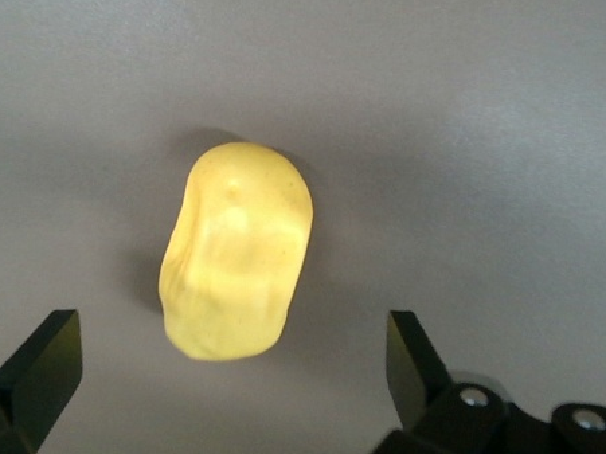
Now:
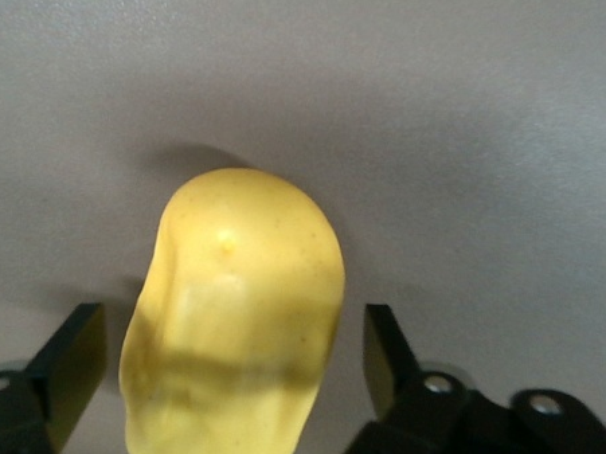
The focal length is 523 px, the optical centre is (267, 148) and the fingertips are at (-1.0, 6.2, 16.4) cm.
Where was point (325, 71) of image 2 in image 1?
[302, 76]
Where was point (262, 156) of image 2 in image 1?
[259, 136]
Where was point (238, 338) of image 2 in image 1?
[240, 249]
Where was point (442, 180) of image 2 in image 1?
[388, 154]
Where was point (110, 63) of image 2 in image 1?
[152, 71]
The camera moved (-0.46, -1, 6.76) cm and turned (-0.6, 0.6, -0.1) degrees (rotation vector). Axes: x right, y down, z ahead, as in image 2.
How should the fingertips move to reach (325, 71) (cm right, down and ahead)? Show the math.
In image 1: (302, 76)
Lens distortion: small
Corrected for the turn = (302, 76) rotated by (0.6, -0.6, 0.1) degrees = (297, 71)
Parallax in x = 297 - 325 = -28 px
Pixels from centre = 297 - 267 = 30 px
Depth = (focal length * move right - pixels from centre * move ahead) / parallax = (523 * (-0.46) - 30 * 6.76) / (-28) = (-240.58 - 202.8) / (-28) = -443.38 / (-28) = 15.8 cm
Right of the camera = (x - centre x) * depth / focal length = (325 - 267) * 15.8 / 523 = 1.8 cm
Down from the camera = (y - centre y) * depth / focal length = (71 - 148) * 15.8 / 523 = -2.3 cm
From the fingertips = (right, down, depth) - fingertips = (1.8, -2.3, 15.8) - (-1.0, 6.2, 16.4) = (2.8, -8.5, -0.6) cm
Would closing now pinch that exact spot? no
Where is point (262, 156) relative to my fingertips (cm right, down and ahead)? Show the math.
In image 1: (259, 136)
Lens distortion: small
Corrected for the turn = (259, 136) rotated by (0.6, -0.6, 0.1) degrees = (254, 130)
Parallax in y = 130 - 156 = -26 px
Pixels from centre = 130 - 148 = -18 px
Depth = (focal length * move down - pixels from centre * move ahead) / parallax = (523 * (-1) - (-18) * 6.76) / (-26) = (-523 - (-121.68)) / (-26) = -401.32 / (-26) = 15.4 cm
Right of the camera = (x - centre x) * depth / focal length = (262 - 267) * 15.4 / 523 = -0.1 cm
Down from the camera = (y - centre y) * depth / focal length = (156 - 148) * 15.4 / 523 = 0.2 cm
From the fingertips = (right, down, depth) - fingertips = (-0.1, 0.2, 15.4) - (-1.0, 6.2, 16.4) = (0.9, -6.0, -1.0) cm
Would closing now pinch that exact spot? no
